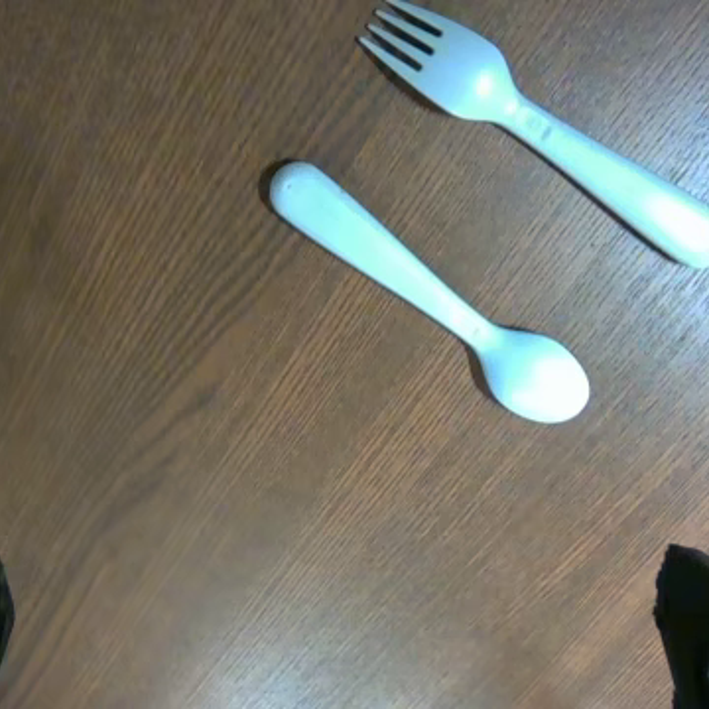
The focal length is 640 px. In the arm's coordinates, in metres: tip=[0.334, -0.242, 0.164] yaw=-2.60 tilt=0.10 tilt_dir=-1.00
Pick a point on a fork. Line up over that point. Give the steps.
Fork: at (451, 65)
Where the gripper would land: (321, 299)
Error right in the picture: about 0.044 m
Error up in the picture: about 0.085 m
Picture right, in the arm's axes = (cos(yaw), sin(yaw)) = (cos(-2.60), sin(-2.60)) = (-0.857, -0.516)
Picture up, in the arm's axes = (-sin(yaw), cos(yaw)) = (0.516, -0.857)
Move = error right * picture right + error up * picture up = 0.044 * (-0.857, -0.516) + 0.085 * (0.516, -0.857) = (0.006, -0.096) m
New position = tip + move = (0.334, -0.242) + (0.006, -0.096) = (0.340, -0.338) m
Distance to move = sqrt(0.006^2 + (-0.096)^2) = 0.096 m
Lined up to begin with (within 0.02 m)? 0.096 >= 0.02, so no
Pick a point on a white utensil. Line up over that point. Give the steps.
White utensil: at (534, 375)
Where the gripper would land: (321, 299)
Error right in the picture: about 0.087 m
Error up in the picture: about -0.029 m
Picture right, in the arm's axes = (cos(yaw), sin(yaw)) = (cos(-2.60), sin(-2.60)) = (-0.857, -0.516)
Picture up, in the arm's axes = (-sin(yaw), cos(yaw)) = (0.516, -0.857)
Move = error right * picture right + error up * picture up = 0.087 * (-0.857, -0.516) + (-0.029) * (0.516, -0.857) = (-0.090, -0.020) m
New position = tip + move = (0.334, -0.242) + (-0.090, -0.020) = (0.244, -0.262) m
Distance to move = sqrt((-0.090)^2 + (-0.020)^2) = 0.092 m
Lined up to begin with (within 0.02 m)? 0.092 >= 0.02, so no
